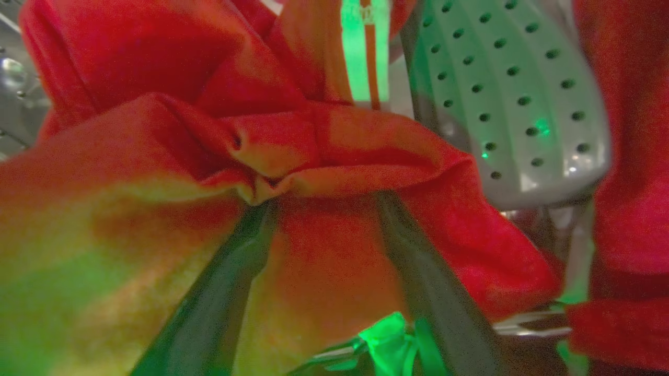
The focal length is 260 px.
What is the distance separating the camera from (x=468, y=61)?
122 mm

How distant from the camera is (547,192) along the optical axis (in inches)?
4.46

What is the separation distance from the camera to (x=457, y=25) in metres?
0.119

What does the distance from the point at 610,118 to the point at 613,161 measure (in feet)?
0.060

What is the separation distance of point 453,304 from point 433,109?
98 mm

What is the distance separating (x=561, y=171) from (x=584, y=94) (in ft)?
0.108

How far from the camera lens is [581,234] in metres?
0.130

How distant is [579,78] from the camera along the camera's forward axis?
0.335 feet

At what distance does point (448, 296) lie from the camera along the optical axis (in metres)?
0.064

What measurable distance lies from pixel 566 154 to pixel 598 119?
0.018m

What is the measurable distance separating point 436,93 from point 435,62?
0.015m

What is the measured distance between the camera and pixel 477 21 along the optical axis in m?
0.115

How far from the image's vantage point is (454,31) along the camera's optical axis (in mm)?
120

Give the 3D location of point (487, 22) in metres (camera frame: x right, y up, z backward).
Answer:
(0.070, 0.071, -0.114)

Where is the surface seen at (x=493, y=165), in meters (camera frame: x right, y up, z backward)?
(0.074, 0.006, -0.117)

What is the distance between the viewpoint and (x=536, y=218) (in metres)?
0.138

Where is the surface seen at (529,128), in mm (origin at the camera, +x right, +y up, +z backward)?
(88, 22, -112)
